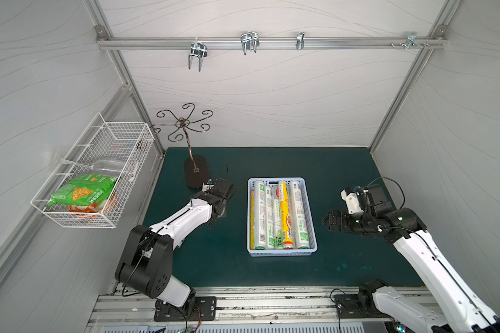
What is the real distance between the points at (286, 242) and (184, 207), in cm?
42.0
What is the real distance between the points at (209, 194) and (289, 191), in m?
0.428
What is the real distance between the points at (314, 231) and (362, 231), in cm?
24.0
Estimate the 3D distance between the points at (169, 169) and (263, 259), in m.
0.651
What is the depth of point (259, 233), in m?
0.836
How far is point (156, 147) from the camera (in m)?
1.203
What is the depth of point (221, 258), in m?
0.864
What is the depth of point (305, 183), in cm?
99.1
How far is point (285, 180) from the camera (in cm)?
101.1
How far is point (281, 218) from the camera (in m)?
0.904
